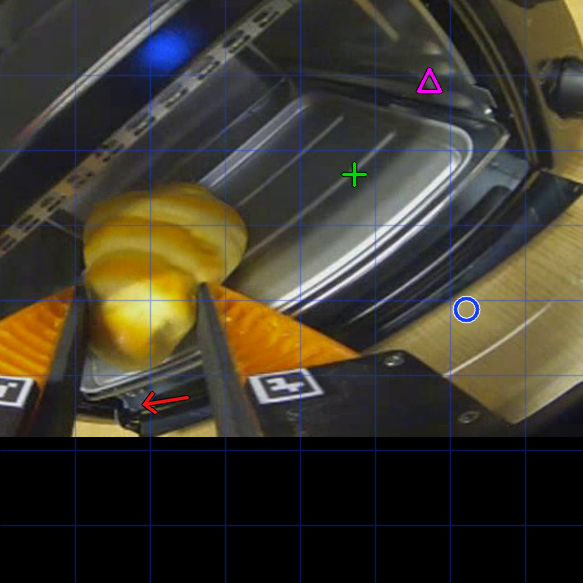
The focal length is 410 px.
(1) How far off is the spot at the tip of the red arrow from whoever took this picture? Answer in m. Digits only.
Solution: 0.193
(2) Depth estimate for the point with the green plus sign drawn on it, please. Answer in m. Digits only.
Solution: 0.175
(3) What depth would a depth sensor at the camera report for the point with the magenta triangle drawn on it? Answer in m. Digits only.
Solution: 0.156
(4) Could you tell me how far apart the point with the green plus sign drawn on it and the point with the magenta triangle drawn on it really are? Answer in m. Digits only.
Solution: 0.056
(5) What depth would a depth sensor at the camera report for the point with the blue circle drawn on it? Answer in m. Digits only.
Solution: 0.170
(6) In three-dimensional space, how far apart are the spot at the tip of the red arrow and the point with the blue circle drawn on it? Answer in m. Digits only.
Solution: 0.170
